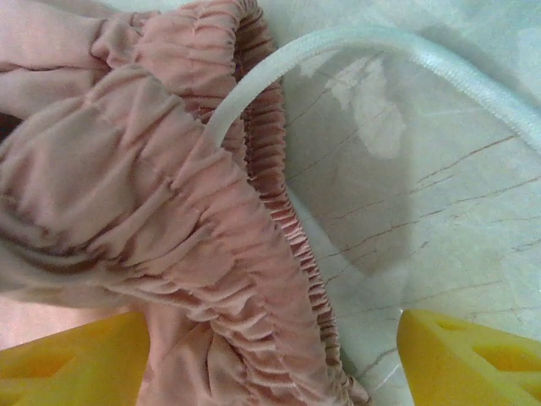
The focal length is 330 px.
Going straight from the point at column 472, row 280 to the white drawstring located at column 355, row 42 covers 2.7 inches.
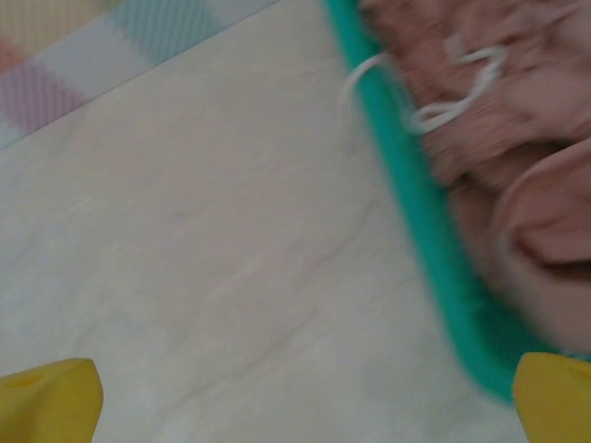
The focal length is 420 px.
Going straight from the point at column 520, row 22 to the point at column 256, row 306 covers 10.8 inches.
